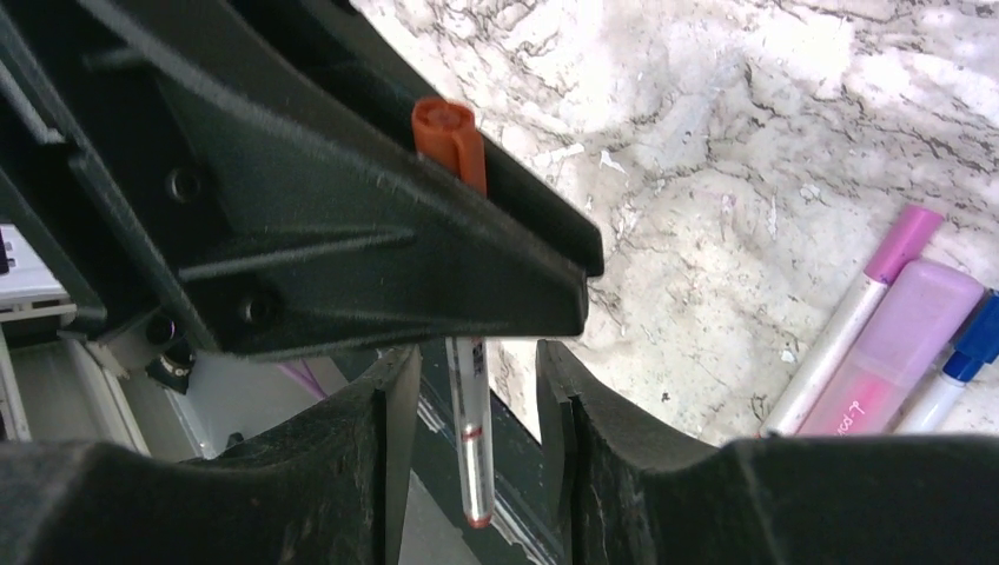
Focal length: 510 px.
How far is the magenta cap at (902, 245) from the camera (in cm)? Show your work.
Real size ≈ 3.0 cm
Opposite edges: (879, 281), (926, 210)
Size in the image = √((926 - 879)² + (281 - 210)²) = 85 px
Distance = focal length · real size / size in the image = 510 · 3.0 / 85 = 18.0 cm
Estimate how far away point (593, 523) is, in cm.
6.9
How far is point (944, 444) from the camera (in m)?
0.03
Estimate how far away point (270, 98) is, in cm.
8.2
